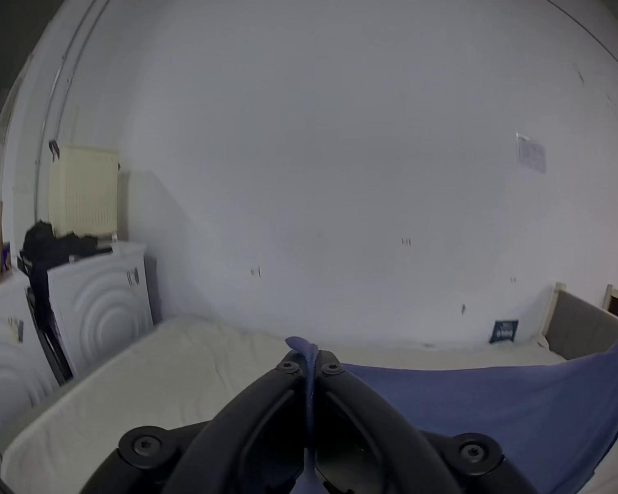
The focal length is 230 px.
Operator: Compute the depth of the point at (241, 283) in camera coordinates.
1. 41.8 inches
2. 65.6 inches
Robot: 1
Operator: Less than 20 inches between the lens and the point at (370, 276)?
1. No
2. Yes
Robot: 1
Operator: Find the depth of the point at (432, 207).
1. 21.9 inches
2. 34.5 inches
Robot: 2
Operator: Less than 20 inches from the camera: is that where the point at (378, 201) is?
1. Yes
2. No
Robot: 2
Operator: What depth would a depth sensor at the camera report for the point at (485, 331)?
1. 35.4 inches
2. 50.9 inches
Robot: 1
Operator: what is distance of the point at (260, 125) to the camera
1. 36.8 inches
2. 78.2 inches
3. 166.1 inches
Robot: 1
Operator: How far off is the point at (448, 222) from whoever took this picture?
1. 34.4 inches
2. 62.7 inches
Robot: 1
